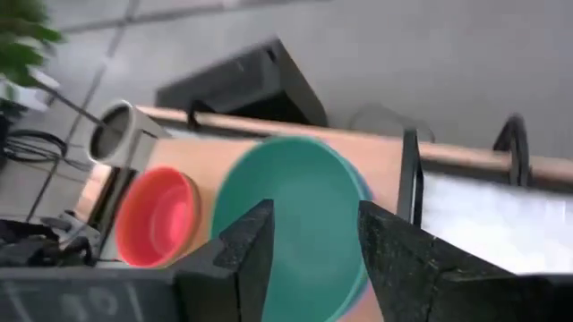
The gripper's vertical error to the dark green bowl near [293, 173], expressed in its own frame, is 2 in down.
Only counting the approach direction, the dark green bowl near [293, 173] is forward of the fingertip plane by 7 in.
